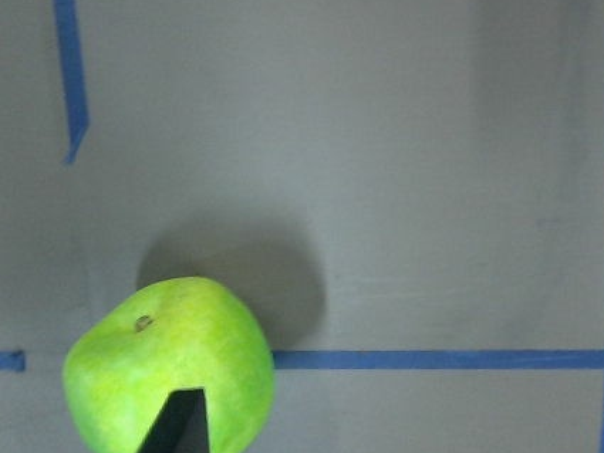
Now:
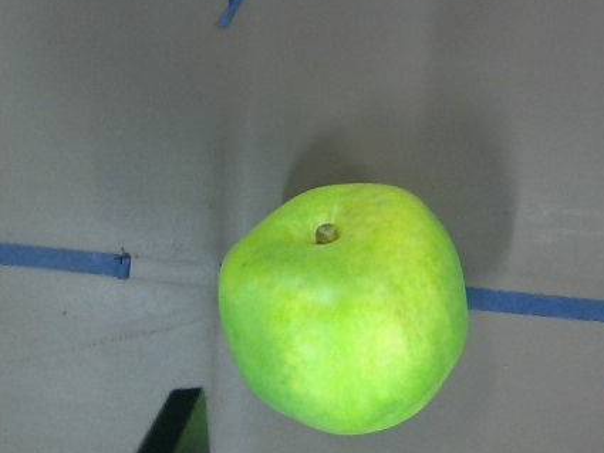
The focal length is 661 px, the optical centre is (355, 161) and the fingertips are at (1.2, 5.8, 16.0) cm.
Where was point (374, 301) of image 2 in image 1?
[161, 376]
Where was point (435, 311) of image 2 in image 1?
[219, 379]
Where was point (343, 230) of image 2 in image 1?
[154, 320]
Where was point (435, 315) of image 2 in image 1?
[219, 382]
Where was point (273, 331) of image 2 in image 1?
[90, 407]
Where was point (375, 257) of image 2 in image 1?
[163, 342]
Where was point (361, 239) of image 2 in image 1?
[158, 327]
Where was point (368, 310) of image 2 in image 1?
[157, 384]
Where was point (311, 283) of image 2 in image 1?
[117, 366]
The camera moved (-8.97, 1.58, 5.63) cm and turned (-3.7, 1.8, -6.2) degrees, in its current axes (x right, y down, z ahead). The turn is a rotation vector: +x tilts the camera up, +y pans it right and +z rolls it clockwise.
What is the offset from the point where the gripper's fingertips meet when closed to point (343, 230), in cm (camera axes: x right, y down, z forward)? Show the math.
Same point in image 1: (154, 320)
Lens distortion: small
Without the rotation = (154, 320) rotated by (3.7, -1.8, 6.2) degrees = (120, 253)
Disparity in x = 120 - 343 = -223 px
Pixels from centre = 120 - 355 = -235 px
Depth = (focal length * move right - pixels from centre * move ahead) / disparity = (661 * (-8.97) - (-235) * 5.63) / (-223) = (-5929.17 - (-1323.05)) / (-223) = -4606.12 / (-223) = 20.7 cm
Right of the camera = (x - centre x) * depth / focal length = (343 - 355) * 20.7 / 661 = -0.4 cm
Down from the camera = (y - centre y) * depth / focal length = (230 - 161) * 20.7 / 661 = 2.2 cm
From the fingertips = (right, down, depth) - fingertips = (-0.4, 2.2, 20.7) - (1.2, 5.8, 16.0) = (-1.6, -3.6, 4.7) cm
Is that point where the fingertips would close? no
